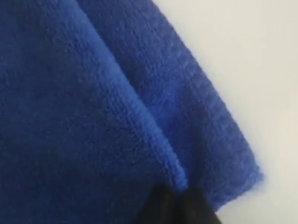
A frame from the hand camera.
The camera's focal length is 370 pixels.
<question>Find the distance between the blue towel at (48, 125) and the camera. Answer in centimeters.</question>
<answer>12.9 cm</answer>
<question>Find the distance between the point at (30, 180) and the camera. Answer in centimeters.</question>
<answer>13.2 cm</answer>
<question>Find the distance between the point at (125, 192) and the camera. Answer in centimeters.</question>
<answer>12.8 cm</answer>
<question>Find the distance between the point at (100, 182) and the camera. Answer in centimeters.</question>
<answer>12.9 cm</answer>
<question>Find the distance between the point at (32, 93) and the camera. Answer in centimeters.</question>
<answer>13.0 cm</answer>
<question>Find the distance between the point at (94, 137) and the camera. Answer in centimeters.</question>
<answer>12.7 cm</answer>
